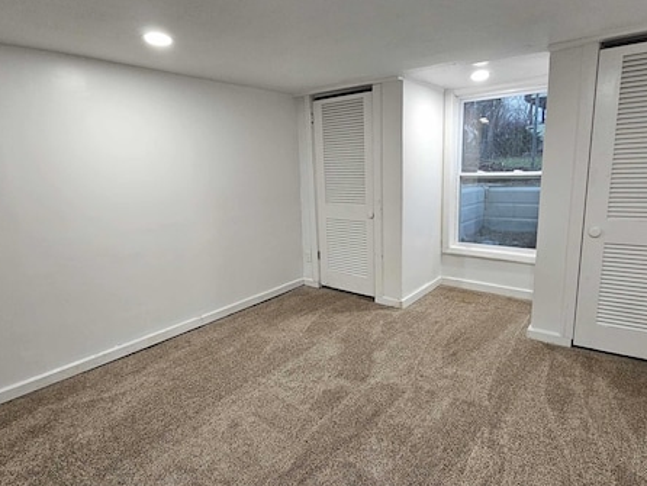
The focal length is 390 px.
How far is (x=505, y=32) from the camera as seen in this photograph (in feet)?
7.18

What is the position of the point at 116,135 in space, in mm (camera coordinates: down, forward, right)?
(-744, 2843, -1420)

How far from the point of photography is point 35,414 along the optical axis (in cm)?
235

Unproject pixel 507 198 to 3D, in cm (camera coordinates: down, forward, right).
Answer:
(-46, 388, 187)

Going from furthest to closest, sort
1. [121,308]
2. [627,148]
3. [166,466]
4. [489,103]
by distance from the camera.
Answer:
1. [489,103]
2. [121,308]
3. [627,148]
4. [166,466]

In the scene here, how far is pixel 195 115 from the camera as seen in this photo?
10.8 feet

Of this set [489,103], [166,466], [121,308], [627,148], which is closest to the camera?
[166,466]

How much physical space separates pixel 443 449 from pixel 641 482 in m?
0.81

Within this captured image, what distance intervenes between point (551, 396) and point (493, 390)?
1.04 feet

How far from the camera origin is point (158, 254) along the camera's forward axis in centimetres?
316

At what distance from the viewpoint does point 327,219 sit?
4184 millimetres

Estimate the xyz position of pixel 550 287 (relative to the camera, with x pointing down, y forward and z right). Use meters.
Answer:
(0.33, 2.76, 1.66)

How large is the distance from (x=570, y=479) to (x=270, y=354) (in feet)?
6.33

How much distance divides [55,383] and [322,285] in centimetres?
247

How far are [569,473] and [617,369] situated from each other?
1.14m

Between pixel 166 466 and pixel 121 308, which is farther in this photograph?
pixel 121 308

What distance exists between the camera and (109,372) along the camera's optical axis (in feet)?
9.13

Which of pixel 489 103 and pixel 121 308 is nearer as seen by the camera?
pixel 121 308

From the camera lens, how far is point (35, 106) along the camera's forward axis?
2.48 metres

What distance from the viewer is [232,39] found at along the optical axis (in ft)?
7.60

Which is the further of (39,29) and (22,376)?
(22,376)

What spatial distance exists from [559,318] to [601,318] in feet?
0.86

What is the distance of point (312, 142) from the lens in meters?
4.12
